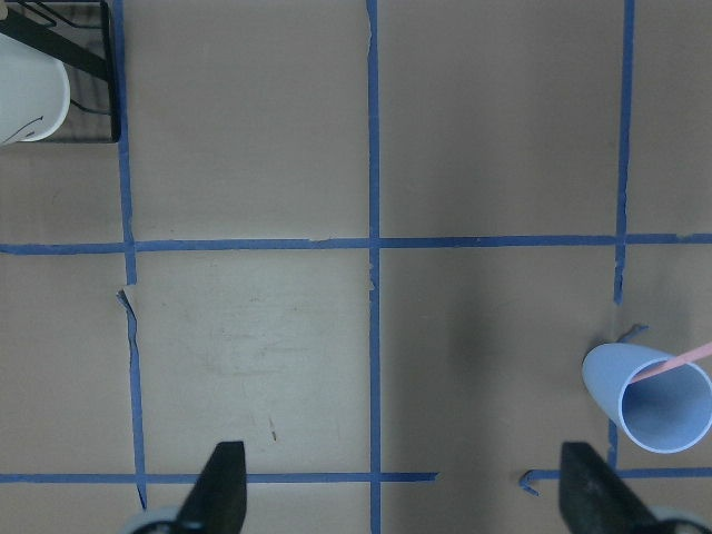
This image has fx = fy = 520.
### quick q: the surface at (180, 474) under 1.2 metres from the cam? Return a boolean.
true

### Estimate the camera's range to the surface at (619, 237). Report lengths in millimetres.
~504 millimetres

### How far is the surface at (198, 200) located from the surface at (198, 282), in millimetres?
~80 millimetres

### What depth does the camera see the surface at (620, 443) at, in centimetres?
~52.3 centimetres

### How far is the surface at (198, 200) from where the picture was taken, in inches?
~19.9 inches

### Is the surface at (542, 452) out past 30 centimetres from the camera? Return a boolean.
true

